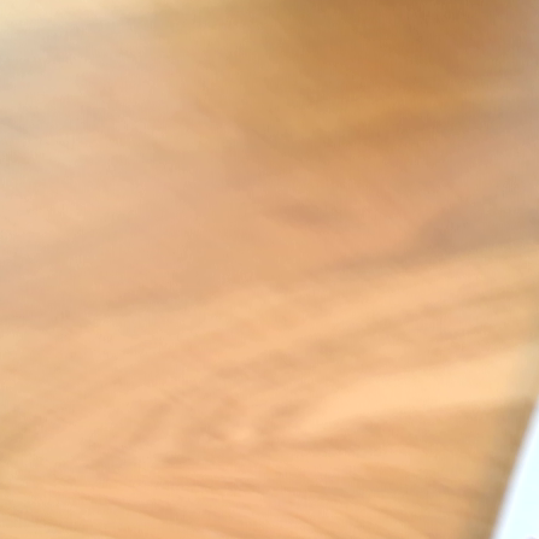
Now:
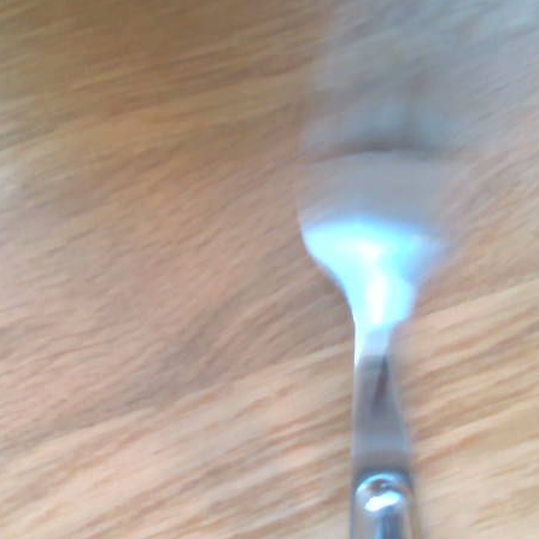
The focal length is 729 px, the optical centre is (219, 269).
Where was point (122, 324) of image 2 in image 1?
[420, 216]
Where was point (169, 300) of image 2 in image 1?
[450, 206]
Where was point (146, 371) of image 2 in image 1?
[430, 246]
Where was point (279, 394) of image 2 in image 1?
[507, 273]
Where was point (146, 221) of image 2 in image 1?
[444, 156]
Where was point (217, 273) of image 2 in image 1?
[482, 194]
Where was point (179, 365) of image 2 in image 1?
[450, 246]
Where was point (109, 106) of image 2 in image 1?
[433, 83]
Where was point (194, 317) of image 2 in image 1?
[464, 219]
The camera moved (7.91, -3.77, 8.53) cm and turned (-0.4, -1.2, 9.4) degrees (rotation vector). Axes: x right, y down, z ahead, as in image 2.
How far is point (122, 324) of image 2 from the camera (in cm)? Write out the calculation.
In image 1: (420, 216)
Lens distortion: small
Corrected for the turn = (420, 216) rotated by (0.4, 1.2, -9.4) degrees = (425, 177)
Disparity in x = 425 - 122 = 303 px
Pixels from centre = 425 - 219 = 206 px
Depth = (focal length * move right - pixels from centre * move ahead) / disparity = (729 * 7.91 - 206 * 8.53) / 303 = (5766.39 - 1757.18) / 303 = 4009.21 / 303 = 13.2 cm
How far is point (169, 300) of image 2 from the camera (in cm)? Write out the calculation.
In image 1: (450, 206)
Lens distortion: small
Corrected for the turn = (450, 206) rotated by (0.4, 1.2, -9.4) degrees = (453, 162)
Disparity in x = 453 - 169 = 284 px
Pixels from centre = 453 - 219 = 234 px
Depth = (focal length * move right - pixels from centre * move ahead) / disparity = (729 * 7.91 - 234 * 8.53) / 284 = (5766.39 - 1996.02) / 284 = 3770.37 / 284 = 13.3 cm
